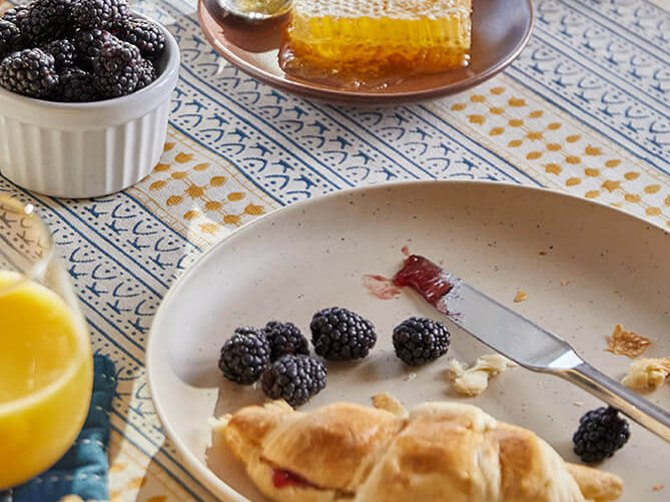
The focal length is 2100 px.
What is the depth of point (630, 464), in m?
0.766
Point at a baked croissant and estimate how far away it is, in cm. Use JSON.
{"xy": [419, 477], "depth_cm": 71.4}
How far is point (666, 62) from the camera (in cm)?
101.7
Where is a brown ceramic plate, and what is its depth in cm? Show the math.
Pixel: (267, 36)
Edge pixels: (199, 21), (531, 19)
Apparent size = sqrt((531 - 199)^2 + (21 - 19)^2) = 332 px
Physical size ≈ 15.7 cm
Depth = focal length * physical size / apparent size = 2100 * 15.7 / 332 = 99.3 cm
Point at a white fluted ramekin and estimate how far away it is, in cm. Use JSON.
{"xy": [79, 134], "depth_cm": 88.1}
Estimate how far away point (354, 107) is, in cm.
96.8
